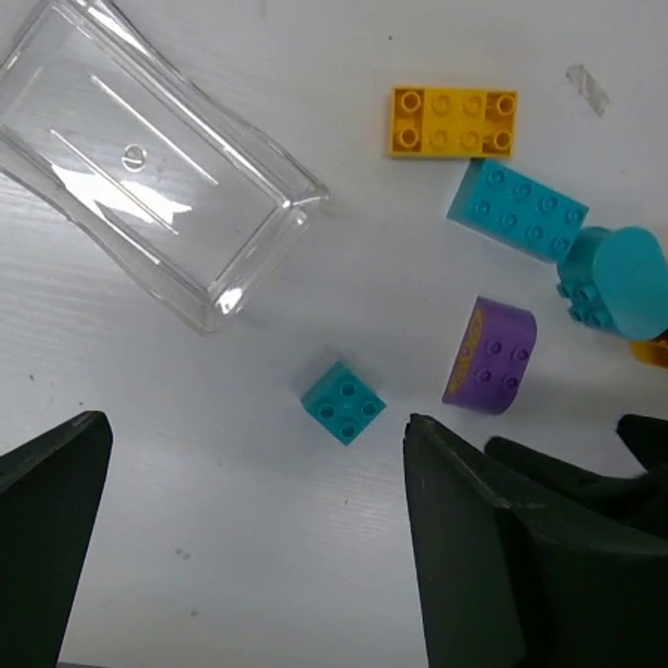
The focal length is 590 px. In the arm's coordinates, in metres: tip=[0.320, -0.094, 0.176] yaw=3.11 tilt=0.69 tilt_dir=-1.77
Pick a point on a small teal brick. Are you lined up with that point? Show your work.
Small teal brick: pixel (508, 207)
Spot straight below the gripper: (215, 331)
Gap right in the picture ≈ 0.147 m
Gap up in the picture ≈ 0.066 m
Picture right, in the arm's axes = (cos(yaw), sin(yaw)) = (cos(3.11), sin(3.11)) = (-1.000, 0.032)
Picture up, in the arm's axes = (-sin(yaw), cos(yaw)) = (-0.032, -1.000)
Move = gap right * picture right + gap up * picture up = 0.147 * (-1.000, 0.032) + 0.066 * (-0.032, -1.000) = (-0.149, -0.061) m
Target = tip + move = (0.320, -0.094) + (-0.149, -0.061) = (0.171, -0.155) m
Length of the move = sqrt((-0.149)^2 + (-0.061)^2) = 0.161 m
Lined up (within 0.02 m)? 0.161 >= 0.02, so no
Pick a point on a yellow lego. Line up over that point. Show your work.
Yellow lego: pixel (438, 122)
Spot straight below the gripper: (215, 331)
Gap right in the picture ≈ 0.108 m
Gap up in the picture ≈ 0.104 m
Picture right, in the arm's axes = (cos(yaw), sin(yaw)) = (cos(3.11), sin(3.11)) = (-1.000, 0.032)
Picture up, in the arm's axes = (-sin(yaw), cos(yaw)) = (-0.032, -1.000)
Move = gap right * picture right + gap up * picture up = 0.108 * (-1.000, 0.032) + 0.104 * (-0.032, -1.000) = (-0.111, -0.101) m
Target = tip + move = (0.320, -0.094) + (-0.111, -0.101) = (0.209, -0.195) m
Length of the move = sqrt((-0.111)^2 + (-0.101)^2) = 0.150 m
Lined up to begin with (within 0.02 m)? 0.150 >= 0.02, so no
